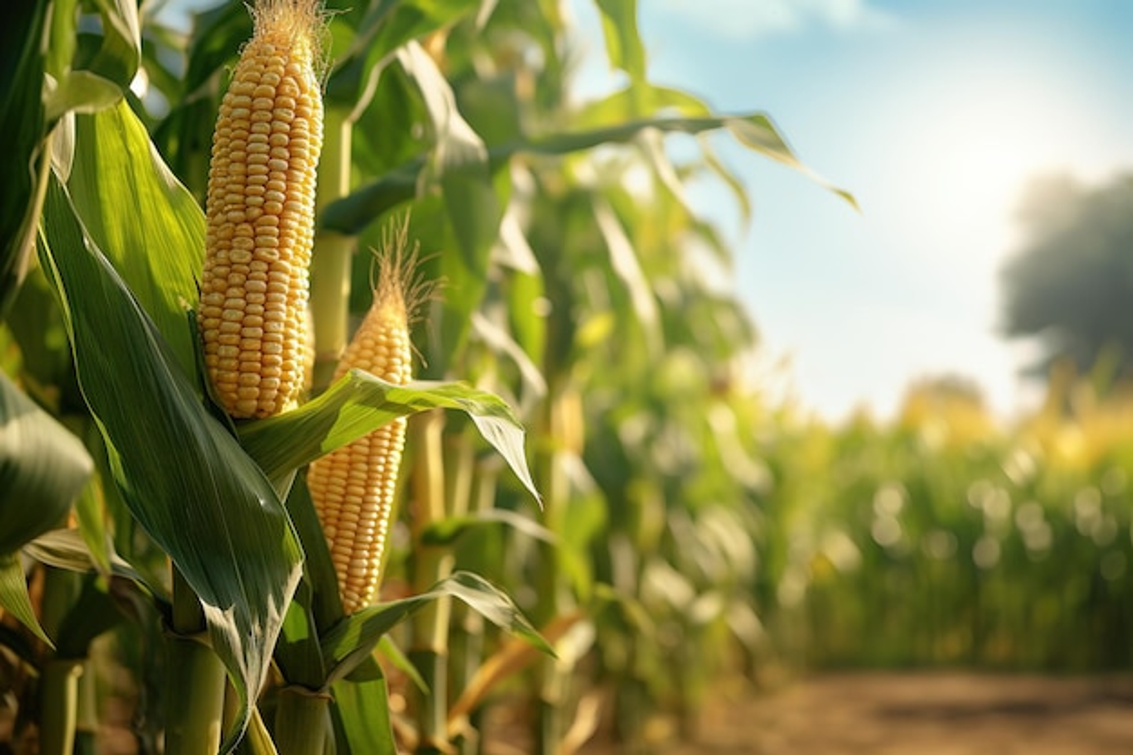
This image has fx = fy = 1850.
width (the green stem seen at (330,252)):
2.2 centimeters
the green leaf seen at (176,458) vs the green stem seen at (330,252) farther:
The green stem
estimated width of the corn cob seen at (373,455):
4.3 centimeters
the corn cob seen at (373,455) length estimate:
19.9 centimeters
